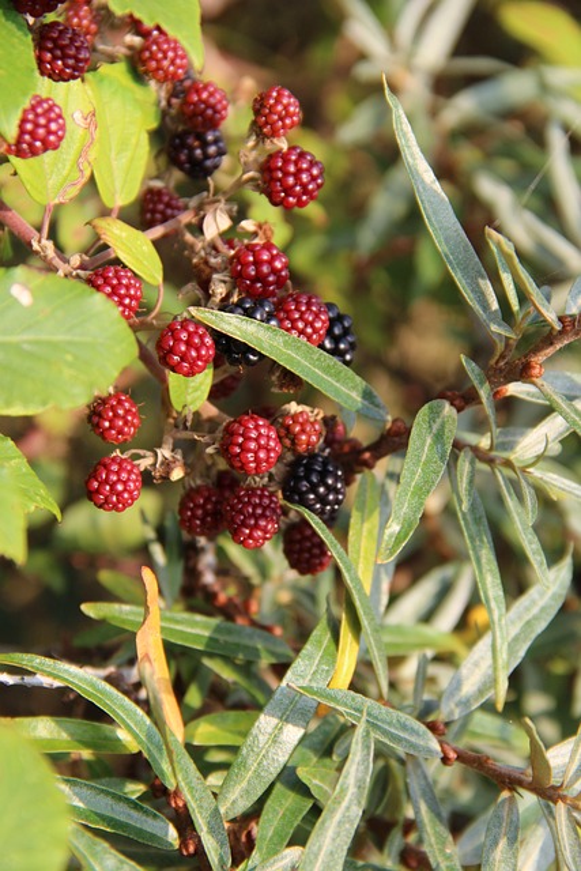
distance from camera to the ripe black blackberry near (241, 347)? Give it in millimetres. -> The depth is 314 mm.
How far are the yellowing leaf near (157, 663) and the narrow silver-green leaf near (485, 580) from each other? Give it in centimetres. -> About 7.7 cm apart.
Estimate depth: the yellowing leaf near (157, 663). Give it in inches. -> 12.3 in.
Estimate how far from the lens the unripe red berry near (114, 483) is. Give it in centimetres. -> Maybe 31.0 cm.
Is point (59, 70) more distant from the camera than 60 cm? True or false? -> false
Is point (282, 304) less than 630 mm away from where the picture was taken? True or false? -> true
